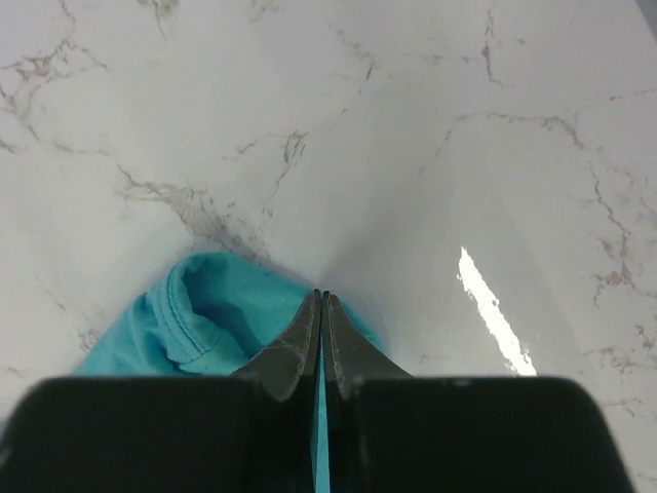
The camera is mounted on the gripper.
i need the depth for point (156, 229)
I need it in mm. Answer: Approximately 167mm
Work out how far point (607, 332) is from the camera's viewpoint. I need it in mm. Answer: Approximately 137mm
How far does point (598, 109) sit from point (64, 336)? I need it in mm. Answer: Approximately 235mm
